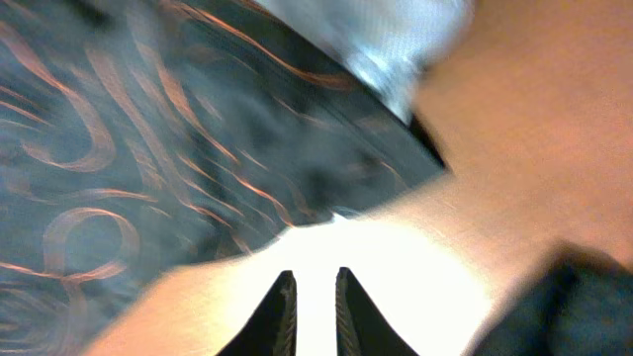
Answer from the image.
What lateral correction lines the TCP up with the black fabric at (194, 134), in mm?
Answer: Left: 68 mm.
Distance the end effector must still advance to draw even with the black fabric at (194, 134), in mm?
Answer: Around 102 mm.
